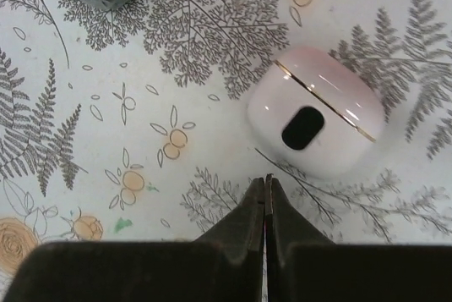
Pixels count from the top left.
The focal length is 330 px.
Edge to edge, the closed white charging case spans 5 cm.
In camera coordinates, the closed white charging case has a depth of 13 cm.
